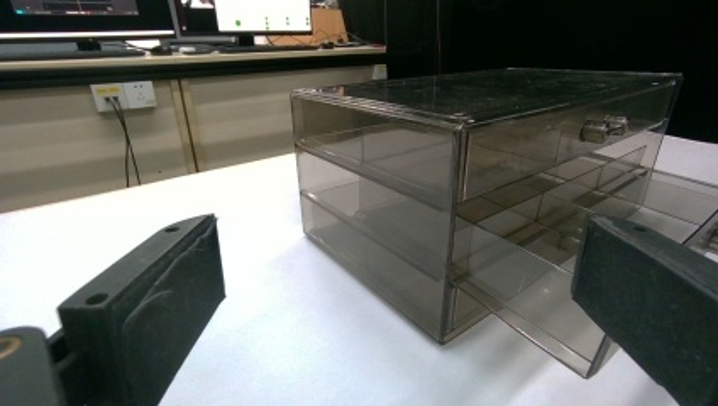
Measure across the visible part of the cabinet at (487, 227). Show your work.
Real size: about 26.3 cm
Edge pixels: (314, 243), (691, 209)
Apparent size = sqrt((691 - 314)^2 + (243 - 209)^2) = 379 px
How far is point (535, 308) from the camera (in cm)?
13.6
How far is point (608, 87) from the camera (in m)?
0.196
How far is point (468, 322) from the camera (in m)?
0.176
